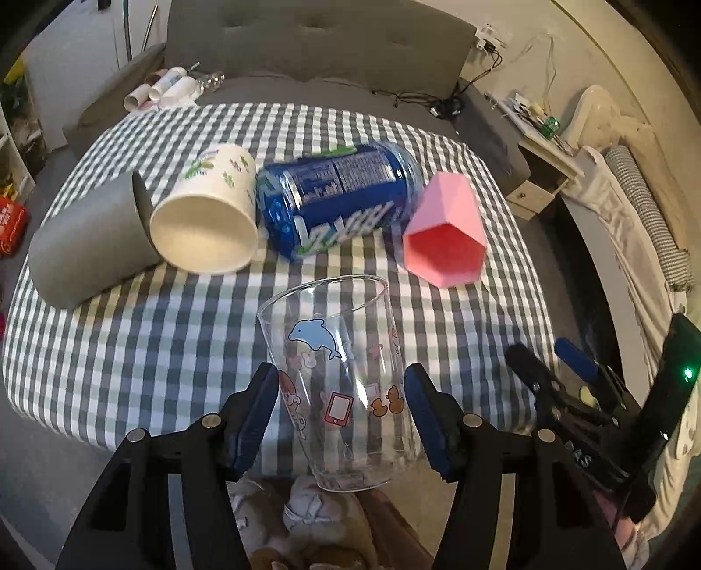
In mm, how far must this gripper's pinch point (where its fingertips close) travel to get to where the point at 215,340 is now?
85

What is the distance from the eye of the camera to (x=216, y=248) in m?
0.171

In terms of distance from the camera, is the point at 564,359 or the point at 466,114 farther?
the point at 466,114

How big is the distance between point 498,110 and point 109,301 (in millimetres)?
1350

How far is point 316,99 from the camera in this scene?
2.202 feet

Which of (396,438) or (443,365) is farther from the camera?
(443,365)

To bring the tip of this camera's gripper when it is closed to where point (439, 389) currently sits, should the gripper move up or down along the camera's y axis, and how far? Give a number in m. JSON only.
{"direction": "down", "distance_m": 0.029}

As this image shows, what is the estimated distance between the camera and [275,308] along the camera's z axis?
4.42 inches

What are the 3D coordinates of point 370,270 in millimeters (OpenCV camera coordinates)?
(23, -22, 203)

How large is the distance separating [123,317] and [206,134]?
0.221m

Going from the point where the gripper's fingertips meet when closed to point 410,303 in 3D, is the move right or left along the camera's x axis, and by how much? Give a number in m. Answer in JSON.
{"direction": "right", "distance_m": 0.054}

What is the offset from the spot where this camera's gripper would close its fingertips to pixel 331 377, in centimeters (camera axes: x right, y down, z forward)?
(-0.3, -0.4, -2.7)

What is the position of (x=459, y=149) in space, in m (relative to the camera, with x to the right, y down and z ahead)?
(0.174, -0.219, 0.320)

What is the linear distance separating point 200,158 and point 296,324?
0.144m

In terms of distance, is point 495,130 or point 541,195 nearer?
point 495,130

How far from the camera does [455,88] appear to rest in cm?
75.3

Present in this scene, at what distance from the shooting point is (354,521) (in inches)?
12.78

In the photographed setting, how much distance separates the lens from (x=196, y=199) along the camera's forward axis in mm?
123

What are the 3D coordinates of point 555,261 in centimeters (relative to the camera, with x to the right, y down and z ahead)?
(116.7, -21.1, 110.9)

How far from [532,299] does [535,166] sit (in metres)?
1.172

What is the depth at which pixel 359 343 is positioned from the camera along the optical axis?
10.4cm

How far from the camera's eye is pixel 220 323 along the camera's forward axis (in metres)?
0.164

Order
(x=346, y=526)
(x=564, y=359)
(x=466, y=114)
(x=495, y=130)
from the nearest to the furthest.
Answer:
(x=564, y=359), (x=346, y=526), (x=495, y=130), (x=466, y=114)

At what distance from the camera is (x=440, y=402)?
85mm

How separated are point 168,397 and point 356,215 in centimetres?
16.6

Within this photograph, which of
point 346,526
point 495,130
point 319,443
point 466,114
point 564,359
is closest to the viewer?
point 319,443
